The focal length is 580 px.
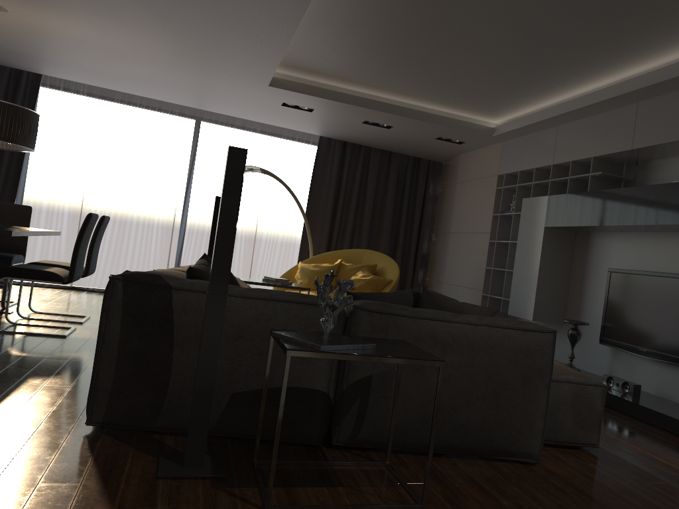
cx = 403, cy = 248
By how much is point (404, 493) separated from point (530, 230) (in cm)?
423

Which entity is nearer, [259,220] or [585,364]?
[585,364]

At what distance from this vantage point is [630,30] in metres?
3.99

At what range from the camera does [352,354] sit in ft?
6.84

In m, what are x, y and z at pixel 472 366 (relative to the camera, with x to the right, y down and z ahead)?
(0.33, 0.56, 2.78)

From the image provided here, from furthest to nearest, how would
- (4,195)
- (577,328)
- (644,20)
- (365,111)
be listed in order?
(4,195) > (365,111) > (577,328) > (644,20)

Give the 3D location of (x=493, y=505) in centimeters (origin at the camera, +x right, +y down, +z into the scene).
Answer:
(35, 102, 232)

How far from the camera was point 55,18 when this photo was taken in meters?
4.77

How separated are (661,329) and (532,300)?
1517 millimetres

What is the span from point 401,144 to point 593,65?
11.8 ft

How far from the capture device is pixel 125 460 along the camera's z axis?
2273 millimetres

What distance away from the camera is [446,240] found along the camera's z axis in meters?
8.20

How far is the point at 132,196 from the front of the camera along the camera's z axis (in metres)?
7.61

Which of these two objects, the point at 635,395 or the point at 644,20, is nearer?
the point at 644,20

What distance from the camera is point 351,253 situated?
285 inches

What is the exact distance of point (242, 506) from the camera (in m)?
2.02

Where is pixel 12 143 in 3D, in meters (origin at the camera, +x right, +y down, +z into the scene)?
(-3.04, -0.82, 4.54)

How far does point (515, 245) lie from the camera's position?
21.4 ft

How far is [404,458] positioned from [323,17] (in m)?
3.32

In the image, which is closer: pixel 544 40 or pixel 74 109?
pixel 544 40

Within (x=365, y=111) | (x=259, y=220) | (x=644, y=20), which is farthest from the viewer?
(x=259, y=220)

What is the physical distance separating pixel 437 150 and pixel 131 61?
3.92m

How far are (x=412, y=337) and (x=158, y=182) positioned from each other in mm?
6122
